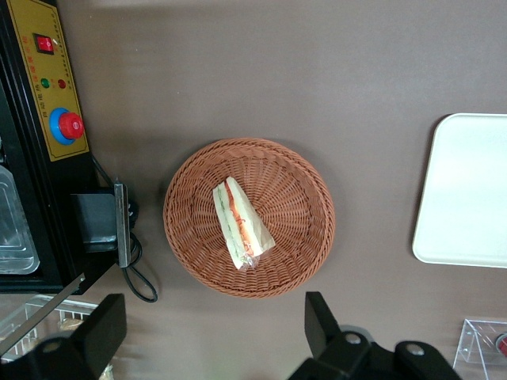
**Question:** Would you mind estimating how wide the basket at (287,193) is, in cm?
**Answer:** 29.1

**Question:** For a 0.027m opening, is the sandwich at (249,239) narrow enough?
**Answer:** nope

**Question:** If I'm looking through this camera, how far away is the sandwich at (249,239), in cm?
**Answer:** 46.8

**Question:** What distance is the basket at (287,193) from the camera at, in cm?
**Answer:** 54.1

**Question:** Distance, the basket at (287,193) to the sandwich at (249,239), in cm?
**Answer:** 12.1

